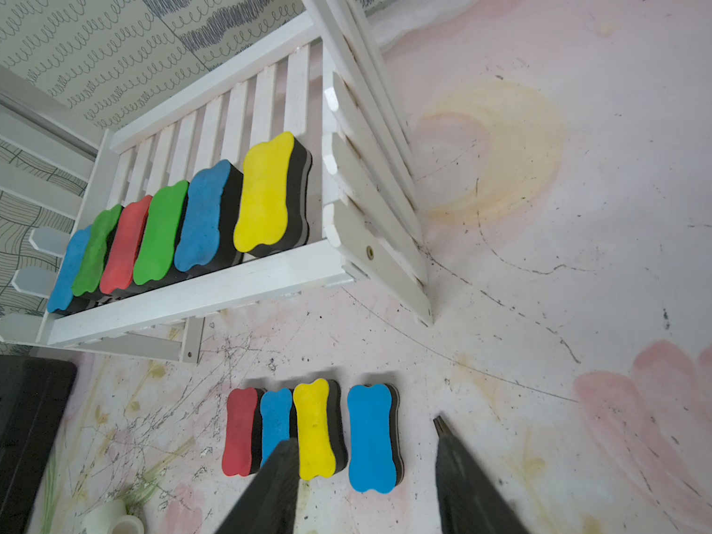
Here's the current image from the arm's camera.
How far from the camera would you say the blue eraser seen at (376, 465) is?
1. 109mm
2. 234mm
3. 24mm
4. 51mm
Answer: 2. 234mm
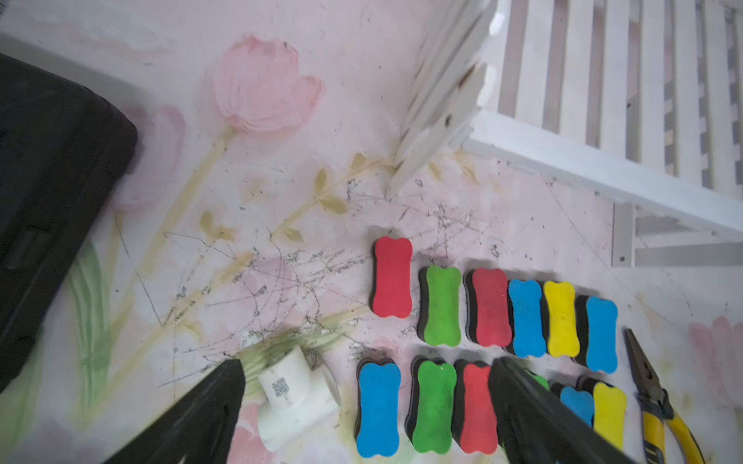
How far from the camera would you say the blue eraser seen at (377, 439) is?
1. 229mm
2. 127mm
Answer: 1. 229mm
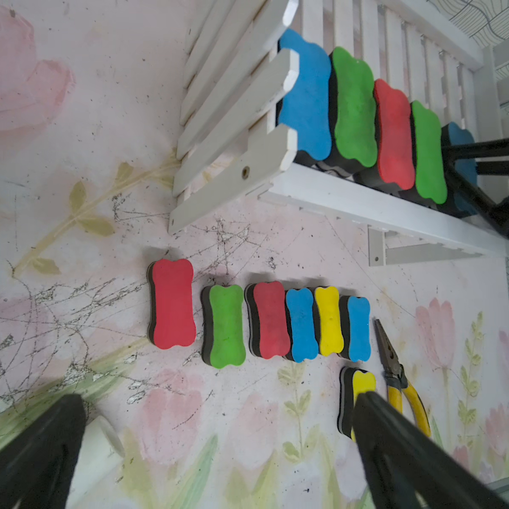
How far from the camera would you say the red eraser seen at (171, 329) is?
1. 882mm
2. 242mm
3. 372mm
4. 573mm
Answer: 2. 242mm
